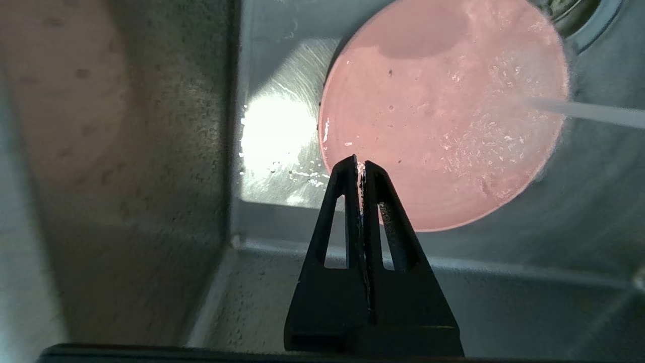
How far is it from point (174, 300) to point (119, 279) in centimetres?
7.6

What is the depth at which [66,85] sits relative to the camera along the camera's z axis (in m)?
0.11

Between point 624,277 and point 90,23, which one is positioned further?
point 624,277

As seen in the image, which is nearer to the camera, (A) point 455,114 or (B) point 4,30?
(B) point 4,30

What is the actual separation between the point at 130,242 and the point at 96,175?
1.80 inches

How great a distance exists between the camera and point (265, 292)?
29.2 centimetres

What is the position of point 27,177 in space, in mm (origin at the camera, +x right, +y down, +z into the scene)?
(-89, -3, 97)

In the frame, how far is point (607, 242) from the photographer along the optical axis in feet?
1.16

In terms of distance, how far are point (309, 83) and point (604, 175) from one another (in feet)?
1.01

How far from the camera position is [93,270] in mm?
134

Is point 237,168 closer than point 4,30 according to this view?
No

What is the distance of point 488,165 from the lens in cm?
29.5

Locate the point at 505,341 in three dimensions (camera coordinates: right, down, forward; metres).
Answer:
(0.156, 0.134, 0.280)

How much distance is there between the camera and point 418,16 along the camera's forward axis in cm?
23.0

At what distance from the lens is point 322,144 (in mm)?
270

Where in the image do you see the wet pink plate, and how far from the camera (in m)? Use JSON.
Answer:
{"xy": [444, 111], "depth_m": 0.269}

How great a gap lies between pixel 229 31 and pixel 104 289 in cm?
18.2

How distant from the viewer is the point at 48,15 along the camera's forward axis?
95mm
